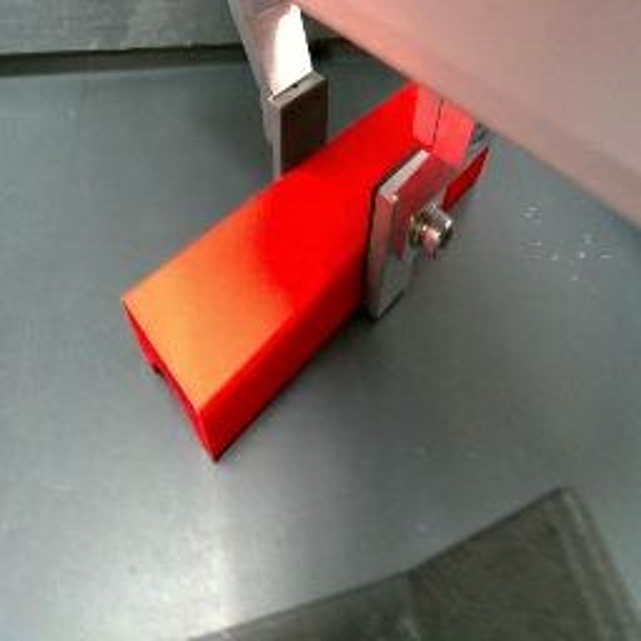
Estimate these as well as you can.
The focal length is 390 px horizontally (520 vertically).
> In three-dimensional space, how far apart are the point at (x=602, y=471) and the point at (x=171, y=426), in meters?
0.131 m
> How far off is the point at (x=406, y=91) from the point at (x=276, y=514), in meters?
0.136 m
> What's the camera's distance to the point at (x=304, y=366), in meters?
0.130 m
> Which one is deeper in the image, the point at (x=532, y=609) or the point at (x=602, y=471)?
The point at (x=602, y=471)
